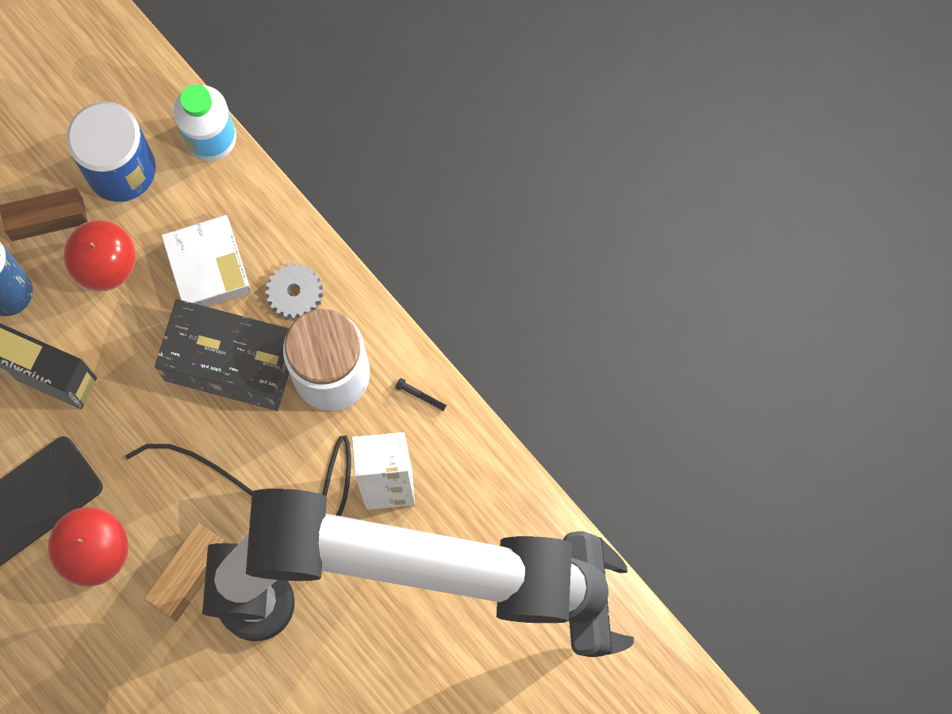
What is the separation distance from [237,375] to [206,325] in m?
0.06

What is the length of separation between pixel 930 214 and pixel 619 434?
21.49 inches

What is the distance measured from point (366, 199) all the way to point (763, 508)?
705 mm

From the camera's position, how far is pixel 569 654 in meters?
2.07

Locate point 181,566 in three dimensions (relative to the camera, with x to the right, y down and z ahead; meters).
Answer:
(-0.291, 0.206, 2.049)

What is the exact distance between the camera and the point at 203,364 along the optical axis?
2.08 m

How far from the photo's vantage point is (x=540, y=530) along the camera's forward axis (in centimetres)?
210.2

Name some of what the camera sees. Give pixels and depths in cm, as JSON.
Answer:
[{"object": "gear", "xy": [289, 282], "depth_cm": 214.7}]

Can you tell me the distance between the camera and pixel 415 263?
115.31 inches

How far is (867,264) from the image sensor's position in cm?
292.5

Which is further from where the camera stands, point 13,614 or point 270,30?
point 270,30

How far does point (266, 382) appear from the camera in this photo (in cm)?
207.0

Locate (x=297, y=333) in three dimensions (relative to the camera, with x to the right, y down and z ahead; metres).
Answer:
(-0.174, -0.023, 2.018)

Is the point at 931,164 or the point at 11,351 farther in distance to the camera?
the point at 931,164

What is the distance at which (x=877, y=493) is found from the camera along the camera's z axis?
2850 millimetres

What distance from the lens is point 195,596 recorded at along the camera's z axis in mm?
2089

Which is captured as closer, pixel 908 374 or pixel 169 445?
pixel 169 445

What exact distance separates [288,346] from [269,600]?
246 millimetres
